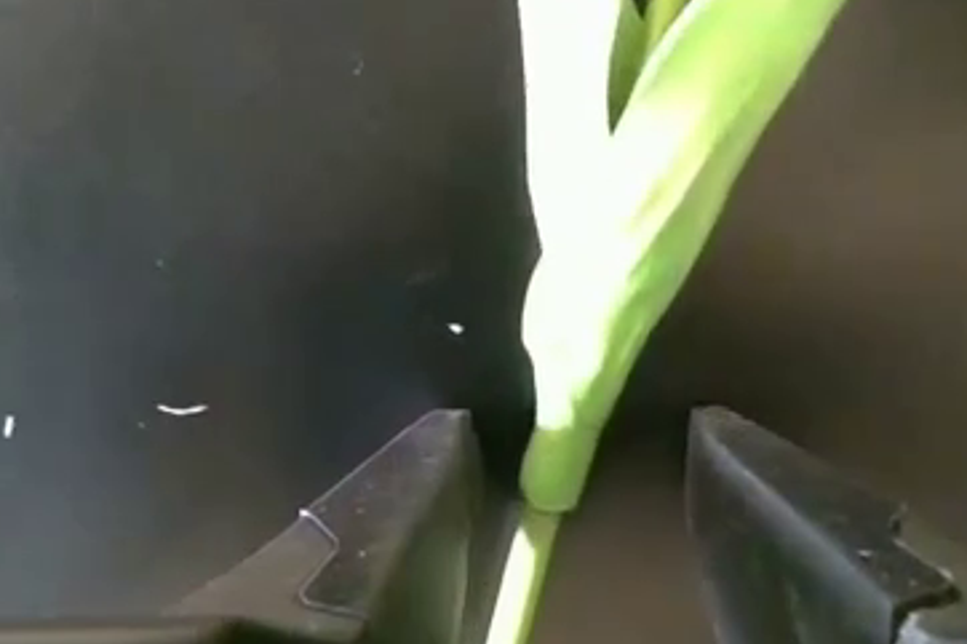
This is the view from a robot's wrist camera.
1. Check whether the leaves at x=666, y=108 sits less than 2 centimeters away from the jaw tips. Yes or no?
No.
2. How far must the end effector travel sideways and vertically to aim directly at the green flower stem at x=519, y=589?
0.9 centimeters to the left and 1.9 centimeters down.
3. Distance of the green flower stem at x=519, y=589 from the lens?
Approx. 11.1 centimeters.
